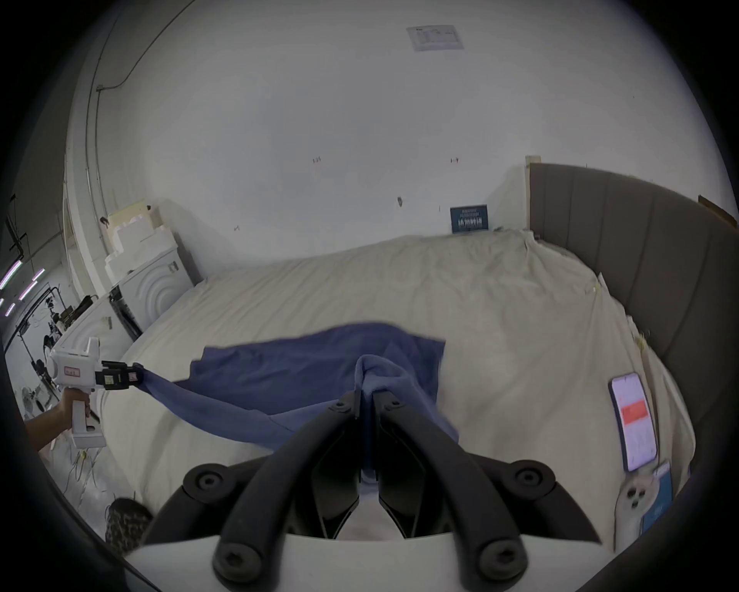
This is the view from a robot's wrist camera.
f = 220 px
| closest between the point at column 277, row 178 and the point at column 523, row 306 | the point at column 523, row 306 |
| Euclidean distance the point at column 345, row 243 to the point at column 424, row 248 | 17 inches |
| 3D distance between the point at column 277, row 178 and the point at column 201, row 312 | 29 inches |
| distant one of the point at column 345, row 243, the point at column 201, row 312 | the point at column 345, row 243 |
| camera-to-point at column 424, row 106 distance | 26 inches |
